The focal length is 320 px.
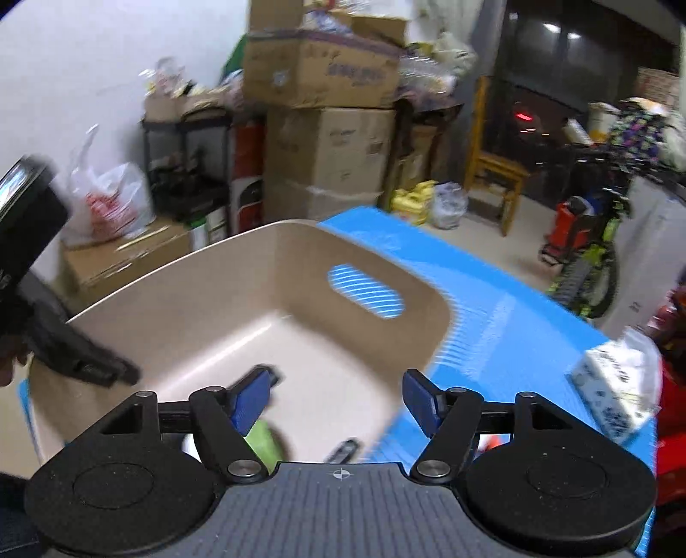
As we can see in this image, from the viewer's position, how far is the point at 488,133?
94.72 inches

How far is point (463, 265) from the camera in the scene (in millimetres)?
527

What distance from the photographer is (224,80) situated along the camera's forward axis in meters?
1.055

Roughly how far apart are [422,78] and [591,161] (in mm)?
715

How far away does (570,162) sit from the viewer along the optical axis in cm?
212.4

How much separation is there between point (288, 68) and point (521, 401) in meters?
0.882

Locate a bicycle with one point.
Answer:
[596,258]

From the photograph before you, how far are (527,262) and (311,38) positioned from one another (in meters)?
1.557

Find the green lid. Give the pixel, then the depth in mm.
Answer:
(266, 442), 211 mm

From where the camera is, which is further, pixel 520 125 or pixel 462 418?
pixel 520 125

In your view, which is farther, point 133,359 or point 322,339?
point 322,339

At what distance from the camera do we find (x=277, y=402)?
0.938ft

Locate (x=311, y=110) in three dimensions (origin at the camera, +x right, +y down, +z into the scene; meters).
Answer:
(-0.083, -0.544, 0.791)

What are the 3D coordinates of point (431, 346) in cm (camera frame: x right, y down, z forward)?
(7.5, 3.6, 25.7)

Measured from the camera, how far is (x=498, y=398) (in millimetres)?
320

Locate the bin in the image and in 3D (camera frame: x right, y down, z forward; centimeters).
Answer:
(215,309), at (-12.3, 0.7, 29.7)

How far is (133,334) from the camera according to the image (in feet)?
0.741

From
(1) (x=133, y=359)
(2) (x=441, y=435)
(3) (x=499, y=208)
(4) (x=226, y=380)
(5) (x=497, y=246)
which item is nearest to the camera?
(2) (x=441, y=435)

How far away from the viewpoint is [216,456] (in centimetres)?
6.0

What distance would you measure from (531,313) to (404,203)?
107.1cm
